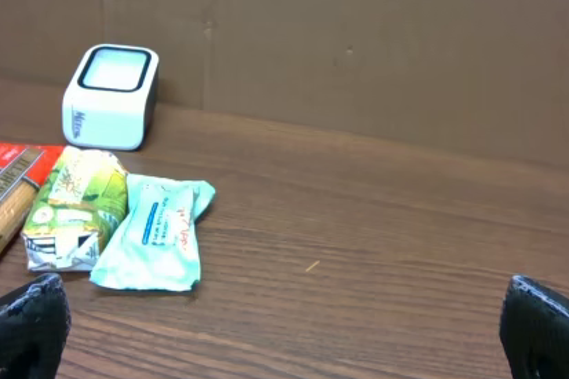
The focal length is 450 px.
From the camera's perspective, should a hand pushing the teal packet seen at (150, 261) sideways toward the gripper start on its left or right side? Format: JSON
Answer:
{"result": "left"}
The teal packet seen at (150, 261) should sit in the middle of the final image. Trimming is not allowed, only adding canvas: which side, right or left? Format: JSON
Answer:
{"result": "left"}
